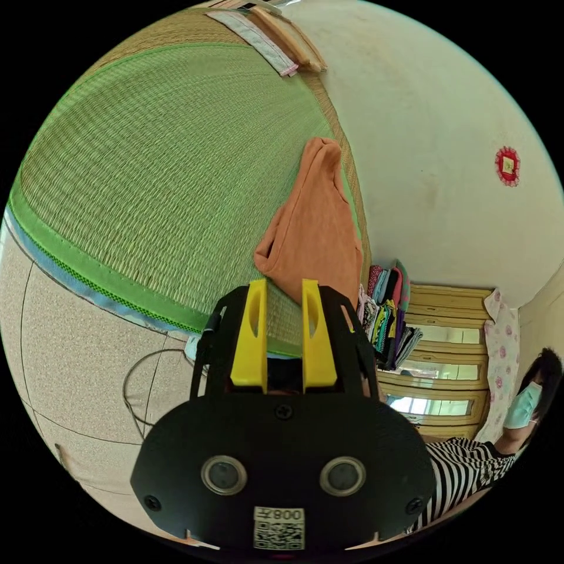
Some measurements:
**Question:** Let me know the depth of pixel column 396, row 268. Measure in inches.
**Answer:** 58.7 in

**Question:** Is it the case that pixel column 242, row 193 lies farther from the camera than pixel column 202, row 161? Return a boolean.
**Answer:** True

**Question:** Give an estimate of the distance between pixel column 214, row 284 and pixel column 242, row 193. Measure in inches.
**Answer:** 4.9 in

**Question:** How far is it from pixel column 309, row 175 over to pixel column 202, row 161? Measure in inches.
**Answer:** 8.4 in

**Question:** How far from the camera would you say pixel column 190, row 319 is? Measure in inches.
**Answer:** 5.6 in

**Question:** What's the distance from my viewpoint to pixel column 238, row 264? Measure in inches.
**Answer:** 7.9 in

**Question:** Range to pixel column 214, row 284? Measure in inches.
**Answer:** 6.6 in

